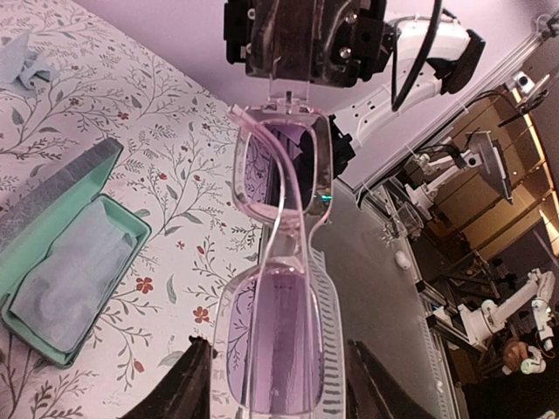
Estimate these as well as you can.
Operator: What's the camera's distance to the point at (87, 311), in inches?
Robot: about 7.4 in
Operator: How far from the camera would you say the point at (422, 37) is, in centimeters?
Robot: about 30.0 cm
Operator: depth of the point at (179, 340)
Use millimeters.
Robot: about 241 mm
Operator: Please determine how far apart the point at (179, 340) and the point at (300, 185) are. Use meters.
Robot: about 0.199 m
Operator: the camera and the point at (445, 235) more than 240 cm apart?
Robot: yes
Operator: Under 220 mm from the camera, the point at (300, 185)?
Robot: yes
